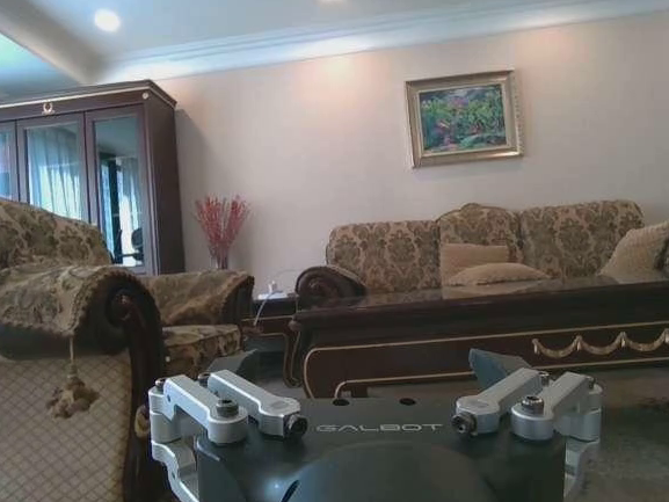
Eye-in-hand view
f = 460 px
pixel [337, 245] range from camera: 3.20 m
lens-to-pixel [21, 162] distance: 3.38 m
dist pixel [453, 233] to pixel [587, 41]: 1.84 m
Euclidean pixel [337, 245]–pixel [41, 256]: 1.88 m
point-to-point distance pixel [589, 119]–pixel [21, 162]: 4.22 m
